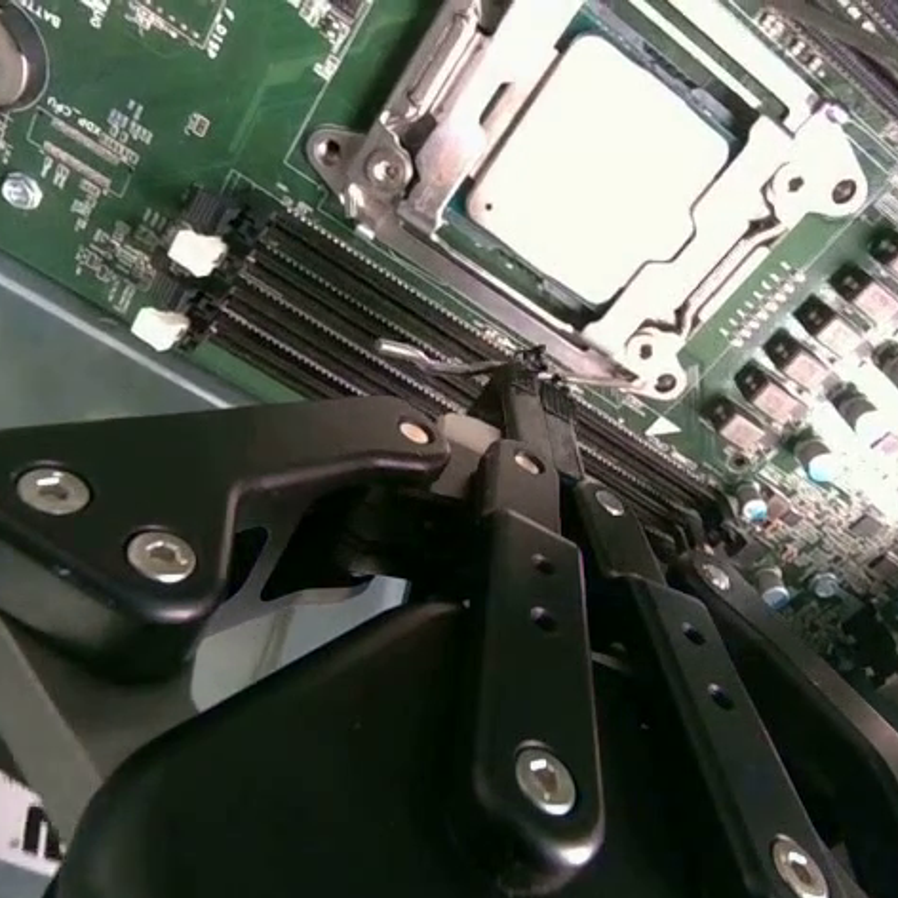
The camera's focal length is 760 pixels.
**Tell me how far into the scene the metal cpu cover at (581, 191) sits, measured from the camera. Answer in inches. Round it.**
Somewhere near 6 in.

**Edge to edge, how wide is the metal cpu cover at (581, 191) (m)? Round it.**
About 0.04 m.

